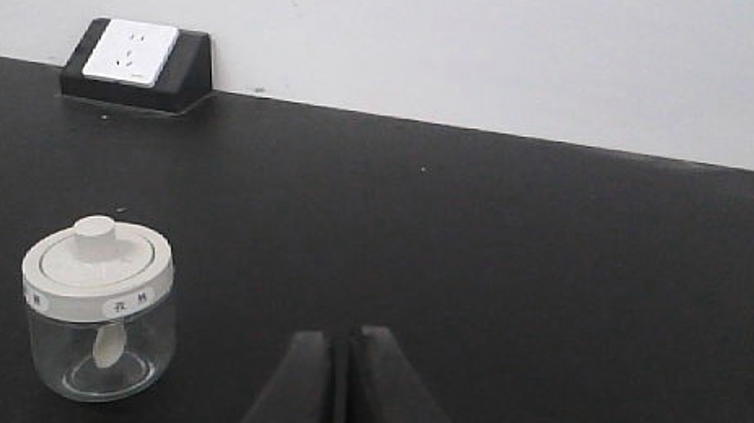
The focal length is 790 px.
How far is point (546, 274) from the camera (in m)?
0.606
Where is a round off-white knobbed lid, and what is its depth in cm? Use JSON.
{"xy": [100, 270], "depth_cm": 42.8}
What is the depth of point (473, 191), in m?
0.729
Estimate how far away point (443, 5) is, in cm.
82.8
